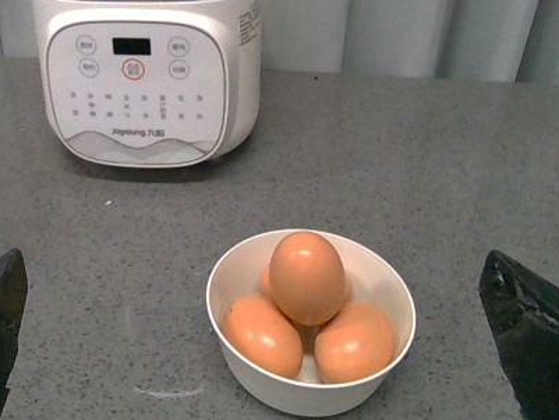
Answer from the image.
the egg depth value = 0.30 m.
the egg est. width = 0.05 m.
